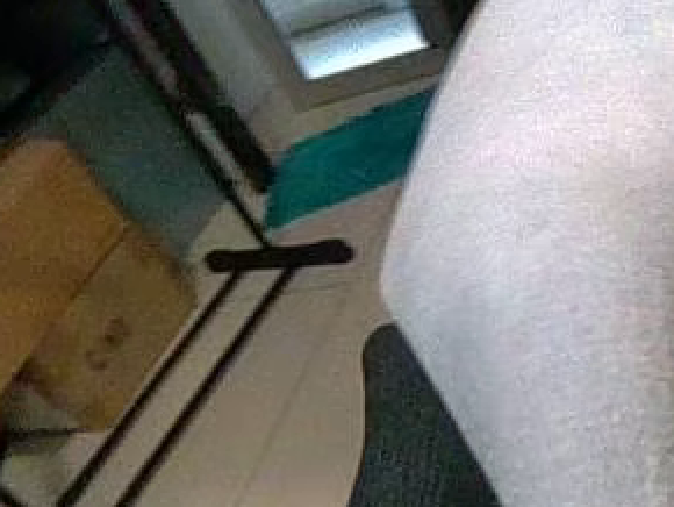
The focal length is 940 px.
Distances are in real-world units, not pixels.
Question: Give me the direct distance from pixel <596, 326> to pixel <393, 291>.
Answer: 0.023 m

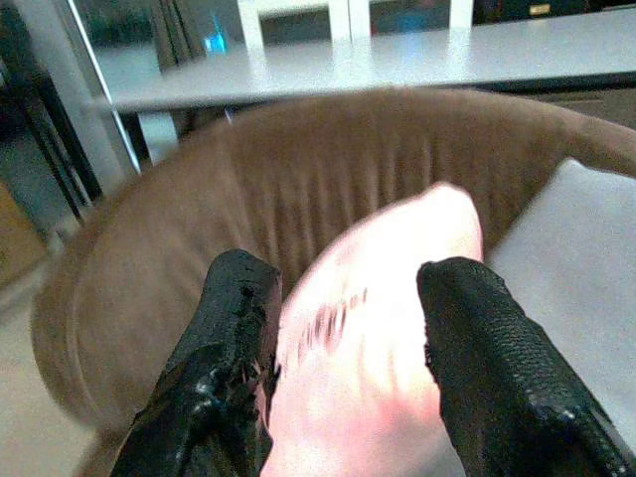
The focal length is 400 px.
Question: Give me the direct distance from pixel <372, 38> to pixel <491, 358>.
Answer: 1.251 m

